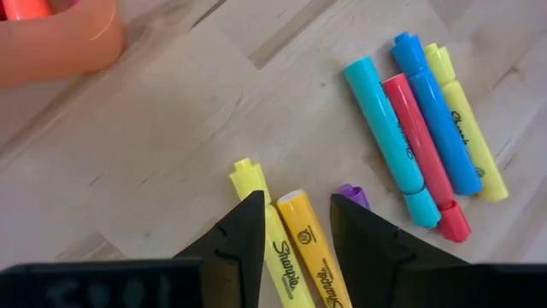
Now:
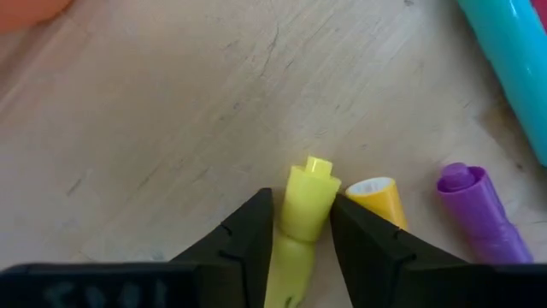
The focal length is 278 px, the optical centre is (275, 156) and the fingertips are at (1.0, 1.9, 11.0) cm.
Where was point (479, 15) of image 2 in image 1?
[361, 99]
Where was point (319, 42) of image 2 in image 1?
[268, 102]
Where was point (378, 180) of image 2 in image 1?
[295, 192]
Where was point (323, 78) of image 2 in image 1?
[269, 124]
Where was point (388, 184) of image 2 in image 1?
[302, 195]
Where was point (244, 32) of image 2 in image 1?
[221, 92]
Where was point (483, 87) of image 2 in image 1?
[366, 140]
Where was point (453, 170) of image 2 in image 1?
[344, 188]
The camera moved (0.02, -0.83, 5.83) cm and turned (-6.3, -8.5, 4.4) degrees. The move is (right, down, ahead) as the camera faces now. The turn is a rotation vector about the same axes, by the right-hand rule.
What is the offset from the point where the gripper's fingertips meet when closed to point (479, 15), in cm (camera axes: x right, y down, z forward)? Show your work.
Match in image 1: (361, 99)
Lens distortion: small
Corrected for the turn = (361, 99) rotated by (6.3, 8.5, -4.4) degrees = (406, 53)
Shift in x = 406 − 479 = -73 px
Pixels from centre = 406 − 275 = 131 px
Depth = (focal length × move right − pixels from centre × move ahead) ÷ shift = (278 × 0.02 − 131 × 5.83) ÷ (-73) = (5.56 − 763.73) ÷ (-73) = -758.17 ÷ (-73) = 10.4 cm
Right of the camera ≈ 7.8 cm
Down from the camera ≈ -5.3 cm
From the fingertips = (right, down, depth) − fingertips = (7.8, -5.3, 10.4) − (1.0, 1.9, 11.0) = (6.8, -7.2, -0.6) cm
Between the fingers? no
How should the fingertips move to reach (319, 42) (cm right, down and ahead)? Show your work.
Match in image 1: (268, 102)
Lens distortion: small
Corrected for the turn = (268, 102) rotated by (6.3, 8.5, -4.4) degrees = (304, 68)
Shift in y = 68 − 42 = 26 px
Pixels from centre = 68 − 156 = -88 px
Depth = (focal length × move down − pixels from centre × move ahead) ÷ shift = (278 × (-0.83) − (-88) × 5.83) ÷ 26 = (-230.74 − (-513.04)) ÷ 26 = 282.3 ÷ 26 = 10.9 cm
Right of the camera = (x − centre x) × depth ÷ focal length = (319 − 275) × 10.9 ÷ 278 = 1.7 cm
Down from the camera = (y − centre y) × depth ÷ focal length = (42 − 156) × 10.9 ÷ 278 = -4.5 cm
From the fingertips = (right, down, depth) − fingertips = (1.7, -4.5, 10.9) − (1.0, 1.9, 11.0) = (0.7, -6.4, -0.1) cm
Between the fingers? no
